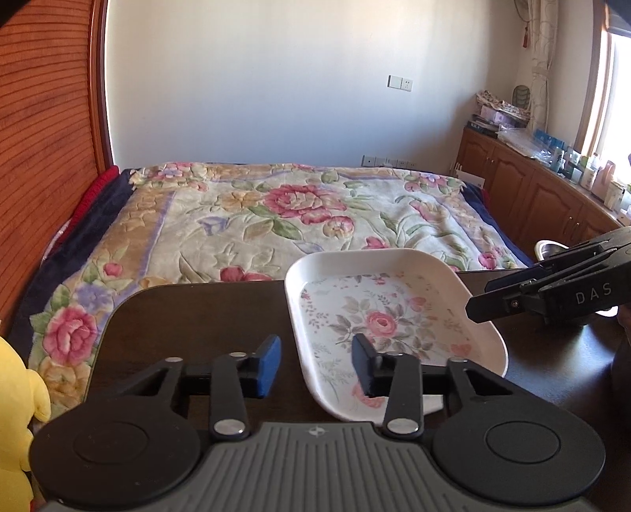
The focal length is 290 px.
Of the spot at 379,39 and the spot at 472,323, nearest the camera position is the spot at 472,323.
A string stretched from the spot at 379,39 to the spot at 530,331 would measure 6.3 feet.
The direct distance between the spot at 501,127 and the spot at 472,323 works out to 6.4 feet.
From the lens, the spot at 530,331 is about 0.7 feet away.
The spot at 157,77 lies at roughly 4.3 feet from the camera.
Of the spot at 446,217 and the spot at 517,86, the one sitting further away is the spot at 517,86.
